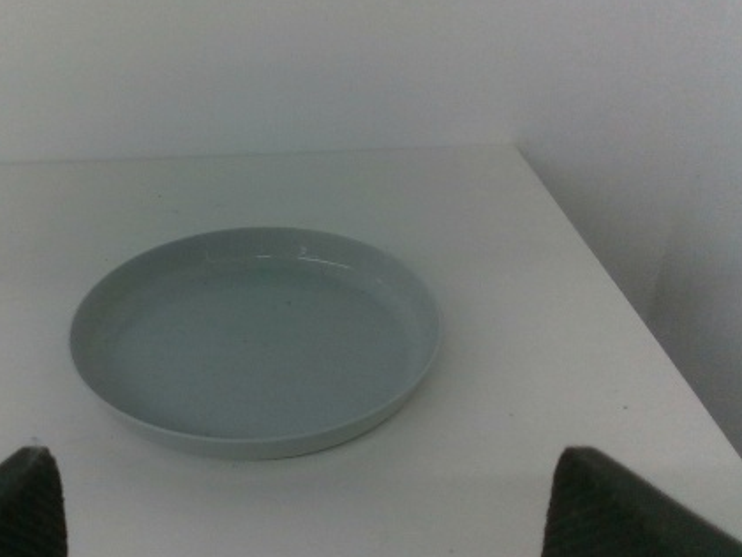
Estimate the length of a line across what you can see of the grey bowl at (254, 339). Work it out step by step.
True span ≈ 17.8 cm
Edges: (71, 343), (437, 343)
Span in the image = 437 - 71 = 366 px
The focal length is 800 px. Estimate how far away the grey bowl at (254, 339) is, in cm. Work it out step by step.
Depth = focal length × true span / span in the image = 800 × 17.8 / 366 = 38.9 cm
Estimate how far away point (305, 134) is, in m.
0.620
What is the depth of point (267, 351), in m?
0.399
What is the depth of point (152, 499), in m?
0.326
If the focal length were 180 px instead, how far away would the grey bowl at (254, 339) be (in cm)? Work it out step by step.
Depth = focal length × true span / span in the image = 180 × 17.8 / 366 = 8.8 cm
